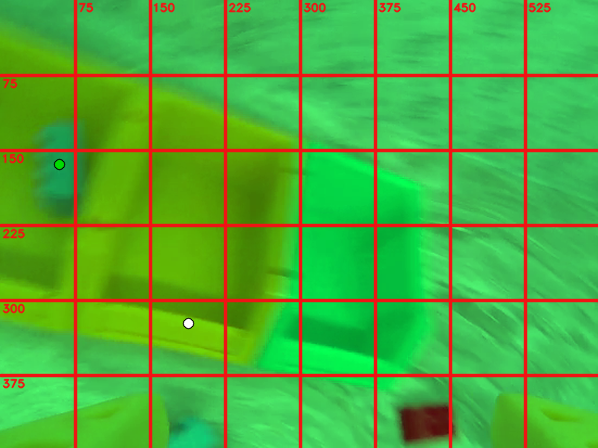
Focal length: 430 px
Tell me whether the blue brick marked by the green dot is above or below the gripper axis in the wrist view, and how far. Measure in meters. 0.001 up
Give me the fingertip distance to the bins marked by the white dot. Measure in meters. 0.217
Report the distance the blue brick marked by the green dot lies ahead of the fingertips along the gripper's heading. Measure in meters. 0.234
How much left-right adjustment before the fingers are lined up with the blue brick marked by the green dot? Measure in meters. 0.195 left
